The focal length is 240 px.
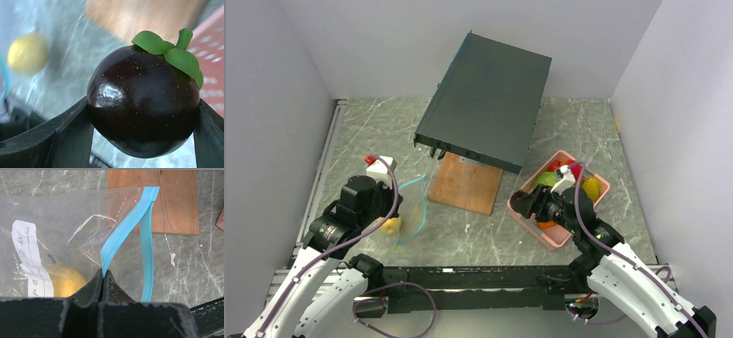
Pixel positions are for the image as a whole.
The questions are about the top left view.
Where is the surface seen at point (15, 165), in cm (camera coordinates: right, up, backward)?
(-2.5, -2.1, -6.8)

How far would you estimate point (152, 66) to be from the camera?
0.375 feet

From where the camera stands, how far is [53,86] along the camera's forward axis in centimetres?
52.5

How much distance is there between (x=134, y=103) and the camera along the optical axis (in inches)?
4.40

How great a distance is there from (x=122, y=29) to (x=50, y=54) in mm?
241

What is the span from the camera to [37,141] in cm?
8.3

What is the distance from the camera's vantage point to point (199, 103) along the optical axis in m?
0.122

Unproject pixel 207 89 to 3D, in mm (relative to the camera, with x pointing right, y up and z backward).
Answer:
(88, -6, -210)

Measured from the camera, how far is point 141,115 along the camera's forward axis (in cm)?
11.1

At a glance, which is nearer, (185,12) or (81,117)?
(81,117)

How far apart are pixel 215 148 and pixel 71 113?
6.6 cm

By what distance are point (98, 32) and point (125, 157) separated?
20.9 cm

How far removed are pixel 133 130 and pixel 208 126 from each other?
0.035 meters

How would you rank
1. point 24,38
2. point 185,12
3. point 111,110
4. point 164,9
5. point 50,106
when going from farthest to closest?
1. point 50,106
2. point 24,38
3. point 164,9
4. point 185,12
5. point 111,110

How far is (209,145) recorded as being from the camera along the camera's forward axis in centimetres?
10.0

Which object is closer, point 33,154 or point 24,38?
point 33,154

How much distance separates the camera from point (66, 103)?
483 mm
